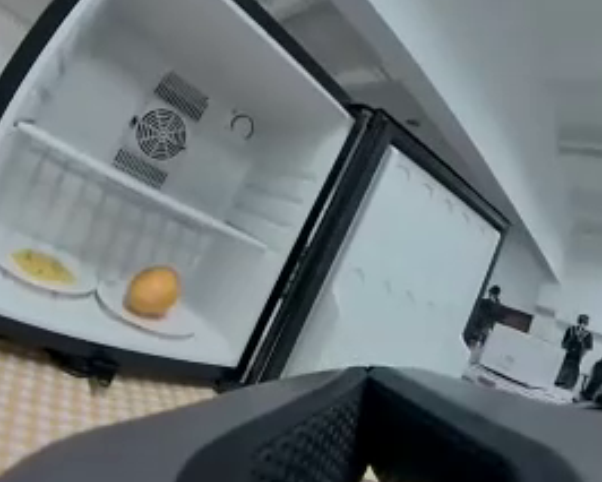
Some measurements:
Relative to the camera, the point at [284, 306] sits at a depth of 18.7 inches.
The camera depth at the bun at [152, 290] is 18.1 inches.
In the real scene, the bun at [152, 290] and the point at [182, 349] are separated by 3.4 inches, point to point.
In this image, the depth of the point at [431, 288] is roughly 22.6 inches.
The camera sees the point at [182, 349] at a depth of 18.0 inches.
Seen from the camera, the point at [587, 263] lies at a depth of 189.7 inches.
